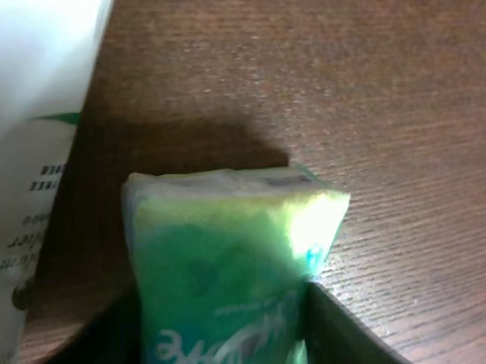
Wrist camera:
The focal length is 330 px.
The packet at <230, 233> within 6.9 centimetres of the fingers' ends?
Yes
